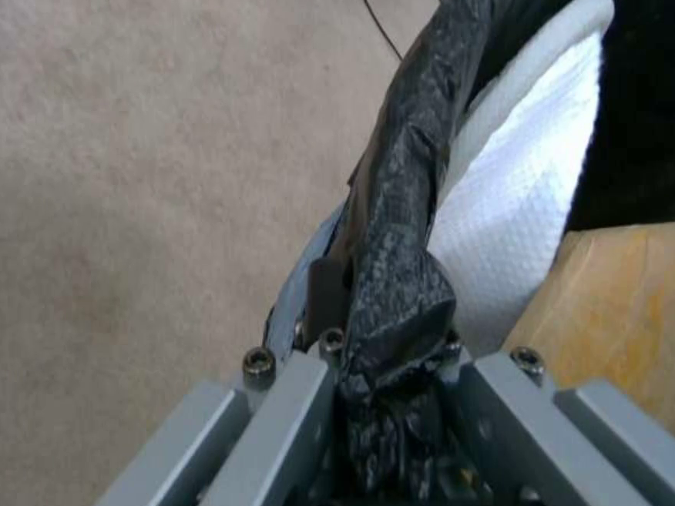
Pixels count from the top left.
closest between pixel x=308, y=117 and pixel x=471, y=63	Pixel x=471, y=63
closest between pixel x=176, y=288 and pixel x=325, y=199	Pixel x=176, y=288
closest between pixel x=454, y=82 and pixel x=161, y=92	Pixel x=454, y=82
pixel x=161, y=92 → pixel x=376, y=0 length	30.1 inches
